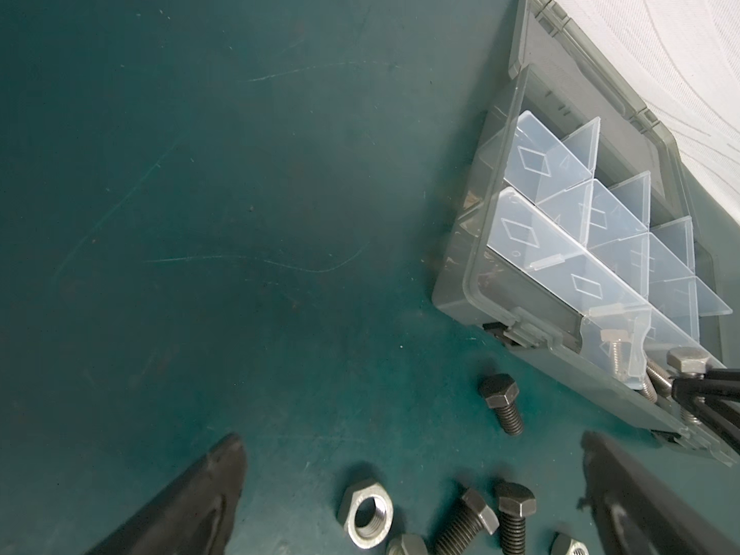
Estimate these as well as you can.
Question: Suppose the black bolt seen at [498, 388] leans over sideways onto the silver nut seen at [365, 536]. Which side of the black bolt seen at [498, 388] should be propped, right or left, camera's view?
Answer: Left.

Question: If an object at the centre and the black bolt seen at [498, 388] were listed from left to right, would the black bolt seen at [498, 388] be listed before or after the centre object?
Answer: After.

